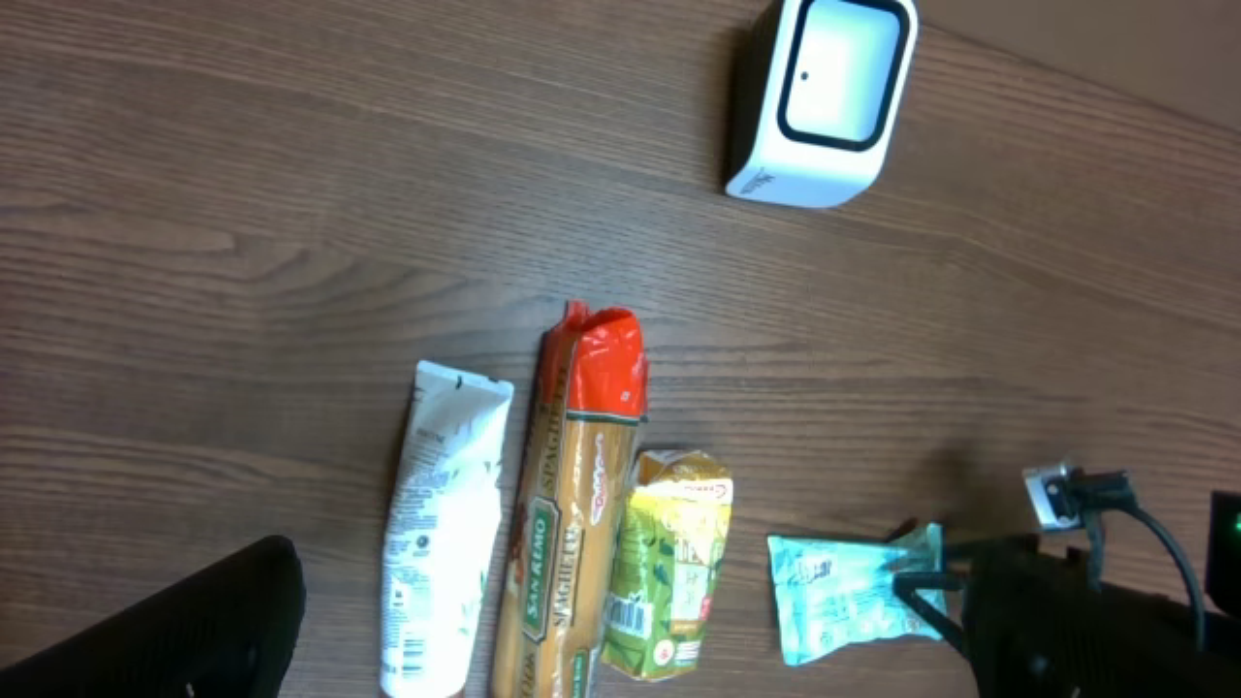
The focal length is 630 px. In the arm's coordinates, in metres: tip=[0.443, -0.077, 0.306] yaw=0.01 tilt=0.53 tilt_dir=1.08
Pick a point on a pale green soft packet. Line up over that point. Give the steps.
Pale green soft packet: at (842, 609)
Spot straight below the gripper: (490, 413)
Gap right in the image ~ 0.246 m
Gap up in the image ~ -0.144 m
Image right, in the arm's axes = (cos(yaw), sin(yaw)) = (cos(0.01), sin(0.01)) = (1.000, 0.010)
Image up, in the arm's axes = (-sin(yaw), cos(yaw)) = (-0.010, 1.000)
Move = gap right * image right + gap up * image up = 0.246 * (1.000, 0.010) + (-0.144) * (-0.010, 1.000) = (0.247, -0.142) m
Goal = tip + move = (0.443, -0.077) + (0.247, -0.142) = (0.690, -0.219) m
Length of the move = sqrt(0.247**2 + (-0.142)**2) = 0.285 m
Lined up to begin with (within 0.02 m)? 0.285 >= 0.02, so no
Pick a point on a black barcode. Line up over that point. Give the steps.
Black barcode: at (627, 611)
Spot straight below the gripper: (490, 413)
Gap right in the image ~ 0.082 m
Gap up in the image ~ -0.121 m
Image right, in the arm's axes = (cos(yaw), sin(yaw)) = (cos(0.01), sin(0.01)) = (1.000, 0.010)
Image up, in the arm's axes = (-sin(yaw), cos(yaw)) = (-0.010, 1.000)
Move = gap right * image right + gap up * image up = 0.082 * (1.000, 0.010) + (-0.121) * (-0.010, 1.000) = (0.083, -0.120) m
Goal = tip + move = (0.443, -0.077) + (0.083, -0.120) = (0.526, -0.197) m
Length of the move = sqrt(0.083**2 + (-0.120)**2) = 0.146 m
Lined up to begin with (within 0.02 m)? 0.146 >= 0.02, so no
